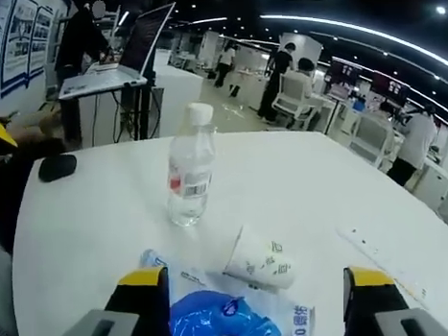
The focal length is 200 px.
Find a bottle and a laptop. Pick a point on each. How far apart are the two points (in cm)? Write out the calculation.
Bottle: at (192, 148), depth ≈ 23.0 cm
Laptop: at (107, 78), depth ≈ 45.1 cm
Gap across the image ≈ 48.7 cm
Depth gap = 45.1 - 23.0 = 22.1 cm
Total distance = √(gap across the image² + depth gap²) = √(48.7² + 22.1²) = 53.5 cm
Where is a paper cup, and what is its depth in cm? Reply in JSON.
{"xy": [261, 262], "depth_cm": 21.5}
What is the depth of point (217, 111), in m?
3.540
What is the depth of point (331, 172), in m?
0.617
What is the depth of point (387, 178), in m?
0.765
